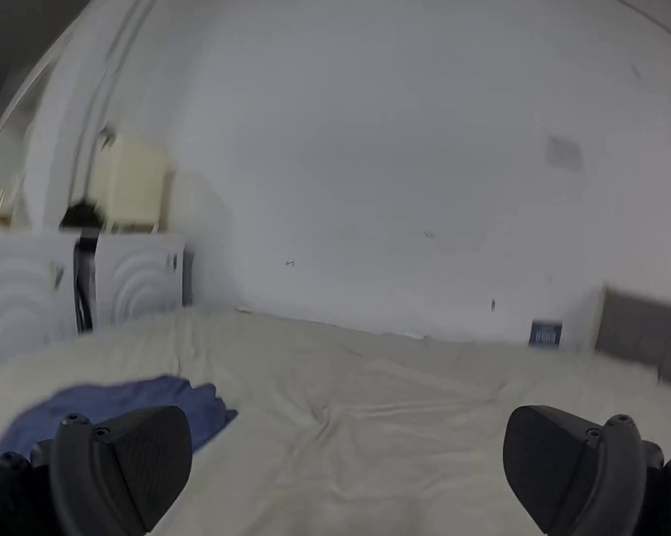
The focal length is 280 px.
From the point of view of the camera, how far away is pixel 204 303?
1.52 m

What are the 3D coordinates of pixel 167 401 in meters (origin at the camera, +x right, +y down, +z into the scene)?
(-0.378, 0.296, 0.516)

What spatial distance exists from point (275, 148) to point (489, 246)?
1169 mm

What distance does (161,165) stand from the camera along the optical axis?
1389mm

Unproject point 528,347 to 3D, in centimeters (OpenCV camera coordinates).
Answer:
(82.6, 34.5, 100.0)

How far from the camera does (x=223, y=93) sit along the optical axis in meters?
1.47

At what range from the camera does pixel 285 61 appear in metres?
1.36

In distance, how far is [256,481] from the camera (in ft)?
1.14

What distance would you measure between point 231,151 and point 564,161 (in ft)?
5.83

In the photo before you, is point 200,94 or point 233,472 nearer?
point 233,472

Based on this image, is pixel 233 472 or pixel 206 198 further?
pixel 206 198

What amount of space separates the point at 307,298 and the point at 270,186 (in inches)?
23.86

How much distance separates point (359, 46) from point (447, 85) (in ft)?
1.77

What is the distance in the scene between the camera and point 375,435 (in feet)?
1.62

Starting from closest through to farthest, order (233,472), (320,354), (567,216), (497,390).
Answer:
1. (233,472)
2. (497,390)
3. (320,354)
4. (567,216)

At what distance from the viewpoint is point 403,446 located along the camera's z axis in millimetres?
459

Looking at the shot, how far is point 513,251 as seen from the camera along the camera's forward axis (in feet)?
3.69

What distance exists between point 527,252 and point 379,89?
1.07 m

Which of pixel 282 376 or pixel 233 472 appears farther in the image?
pixel 282 376

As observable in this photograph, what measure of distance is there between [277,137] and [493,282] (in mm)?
1296

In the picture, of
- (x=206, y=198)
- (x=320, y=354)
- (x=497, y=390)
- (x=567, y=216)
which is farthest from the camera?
(x=206, y=198)

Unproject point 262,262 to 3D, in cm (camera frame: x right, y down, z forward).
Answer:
(-37.5, -3.1, 141.9)

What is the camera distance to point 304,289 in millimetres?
1366
